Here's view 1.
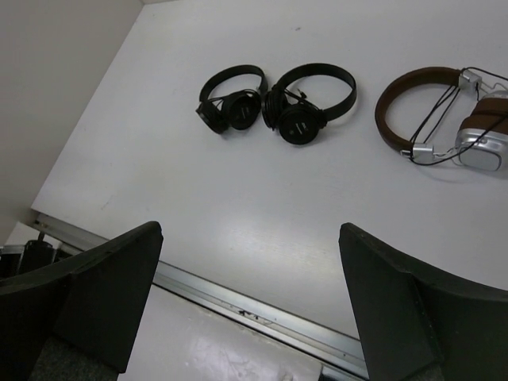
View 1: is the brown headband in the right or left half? Right
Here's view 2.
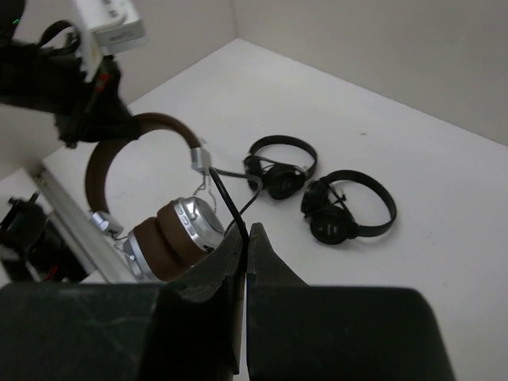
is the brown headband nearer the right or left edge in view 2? Left
